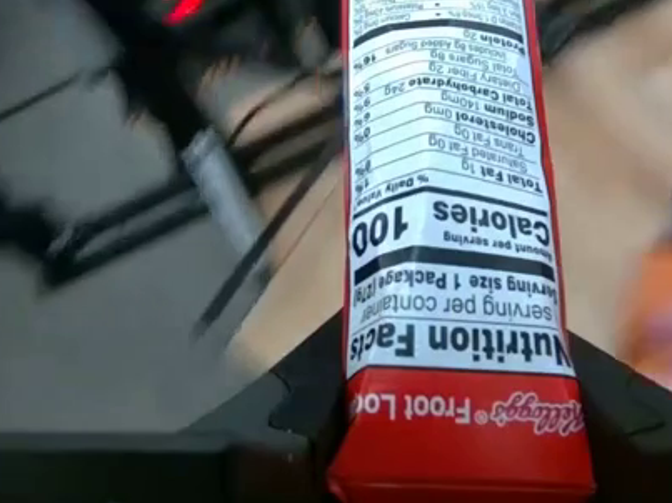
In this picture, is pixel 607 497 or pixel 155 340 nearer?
pixel 607 497

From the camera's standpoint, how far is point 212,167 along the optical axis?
0.589m

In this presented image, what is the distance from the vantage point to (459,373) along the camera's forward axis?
67mm

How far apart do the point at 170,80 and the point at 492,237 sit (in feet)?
1.669

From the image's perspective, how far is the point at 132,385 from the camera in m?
1.611

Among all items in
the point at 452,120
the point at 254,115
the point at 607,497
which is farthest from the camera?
the point at 254,115

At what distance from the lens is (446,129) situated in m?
0.085

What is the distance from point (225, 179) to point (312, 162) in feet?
0.368

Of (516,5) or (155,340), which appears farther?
(155,340)

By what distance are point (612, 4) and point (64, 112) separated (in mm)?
2520

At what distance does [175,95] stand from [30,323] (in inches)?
64.96

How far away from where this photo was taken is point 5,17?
10.994 feet

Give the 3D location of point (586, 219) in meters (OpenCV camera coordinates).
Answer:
(0.240, -0.031, 0.500)

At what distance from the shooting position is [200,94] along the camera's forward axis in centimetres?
55.5

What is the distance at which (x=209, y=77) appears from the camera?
54.8cm

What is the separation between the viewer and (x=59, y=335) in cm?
181.8

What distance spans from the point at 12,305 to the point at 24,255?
1.548 meters

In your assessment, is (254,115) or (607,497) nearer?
(607,497)

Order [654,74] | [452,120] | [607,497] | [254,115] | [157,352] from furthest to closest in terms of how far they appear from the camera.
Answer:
1. [157,352]
2. [254,115]
3. [654,74]
4. [452,120]
5. [607,497]

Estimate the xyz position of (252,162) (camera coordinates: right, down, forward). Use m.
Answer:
(-0.102, -0.111, 0.678)

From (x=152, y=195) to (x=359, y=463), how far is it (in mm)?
675

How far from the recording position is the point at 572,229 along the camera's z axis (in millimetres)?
499

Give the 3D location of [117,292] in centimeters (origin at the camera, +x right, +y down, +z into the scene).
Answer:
(-71.1, 13.2, 184.0)
